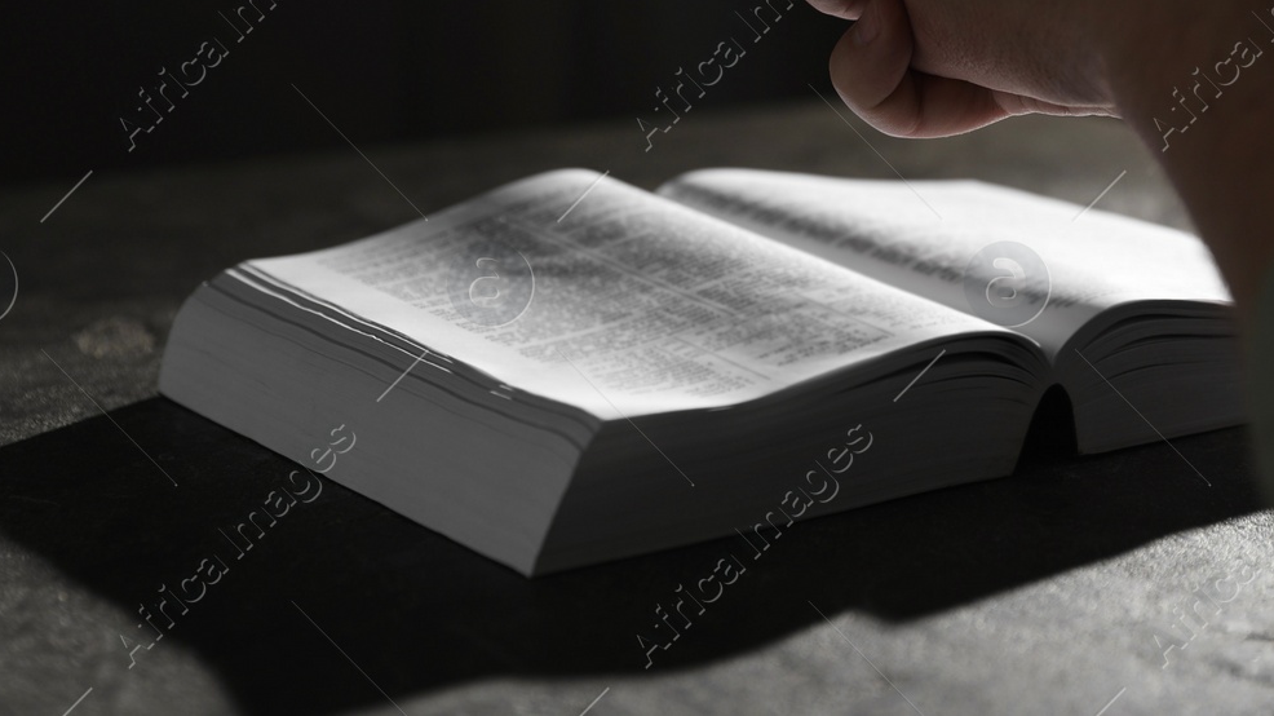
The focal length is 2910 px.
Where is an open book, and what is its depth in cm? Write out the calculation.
Position in the image: (707, 353)
Edge pixels: (160, 378), (1228, 328)
Size in the image = sqrt((1228 - 160)**2 + (378 - 328)**2) = 1069 px
True size ~ 25.0 cm
Distance from the camera = focal length * true size / size in the image = 2910 * 25.0 / 1069 = 68.1 cm
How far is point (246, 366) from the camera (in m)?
0.700
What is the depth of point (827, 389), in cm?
63.8
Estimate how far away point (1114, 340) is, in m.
0.686
